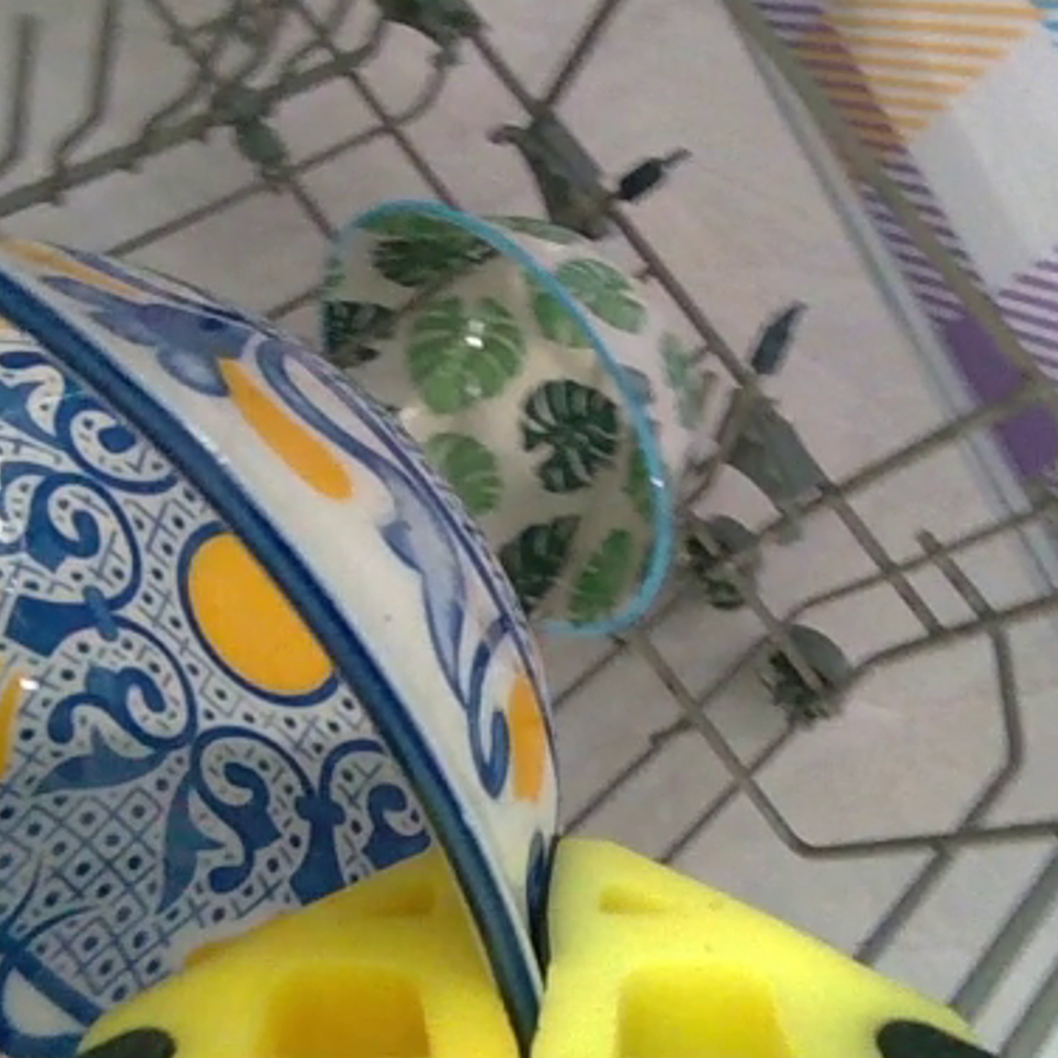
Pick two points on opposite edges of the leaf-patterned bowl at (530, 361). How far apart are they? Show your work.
Real span ≈ 10.5 cm
Edge pixels: (399, 204), (671, 551)
Span in pixels = √((671 - 399)² + (551 - 204)²) = 441 px
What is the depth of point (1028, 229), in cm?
51.1
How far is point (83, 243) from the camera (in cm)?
33.5
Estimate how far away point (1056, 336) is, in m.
0.513
